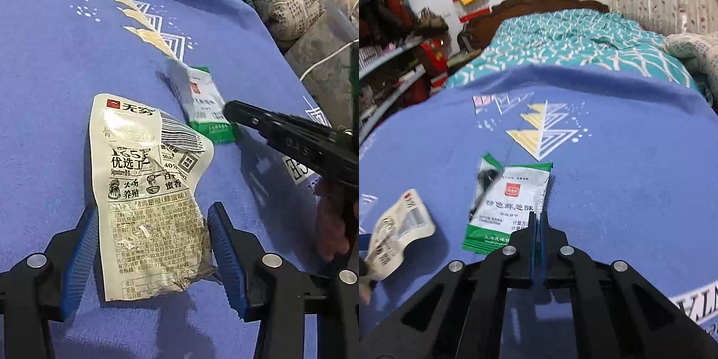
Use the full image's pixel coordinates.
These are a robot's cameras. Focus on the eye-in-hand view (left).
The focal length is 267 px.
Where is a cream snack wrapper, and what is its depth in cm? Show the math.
Pixel: (150, 198)
Opposite edges: (94, 198), (194, 193)
Apparent span = sqrt((194 - 94)**2 + (198 - 193)**2) = 100 px
Actual span ~ 5.1 cm
Depth = focal length * actual span / apparent span = 267 * 5.1 / 100 = 13.6 cm
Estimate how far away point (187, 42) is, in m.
0.324
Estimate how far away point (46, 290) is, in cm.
6.3
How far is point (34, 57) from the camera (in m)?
0.188
